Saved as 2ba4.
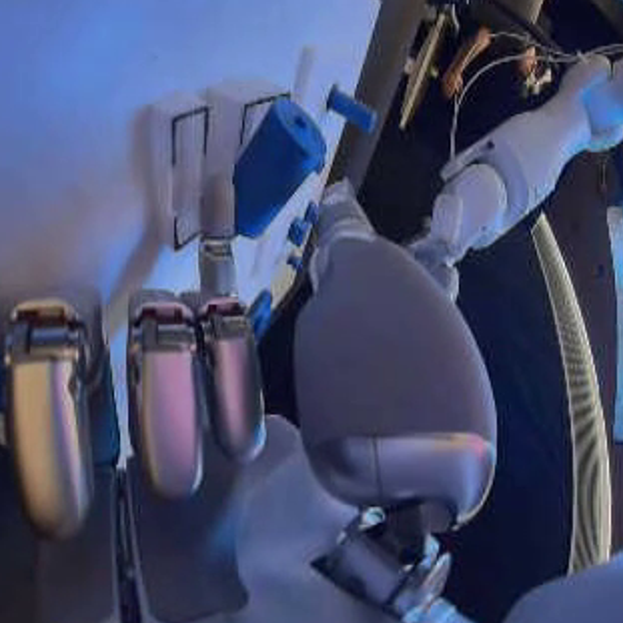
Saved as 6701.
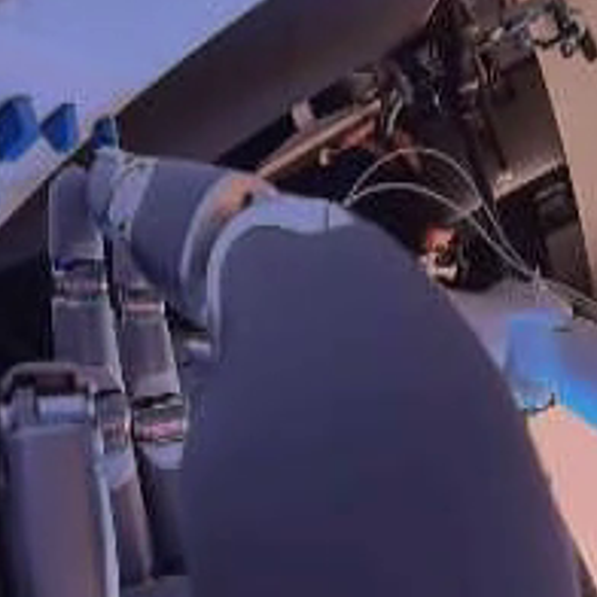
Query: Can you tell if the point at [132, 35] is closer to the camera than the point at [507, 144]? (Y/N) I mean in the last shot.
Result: Y
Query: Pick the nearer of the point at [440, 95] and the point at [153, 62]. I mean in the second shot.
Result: That would be the point at [153, 62].
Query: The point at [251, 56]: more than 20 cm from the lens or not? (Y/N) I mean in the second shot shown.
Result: Y
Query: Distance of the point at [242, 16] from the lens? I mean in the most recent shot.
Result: I'd say 24.3 cm.
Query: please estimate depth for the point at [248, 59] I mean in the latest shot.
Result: Roughly 33.0 cm.
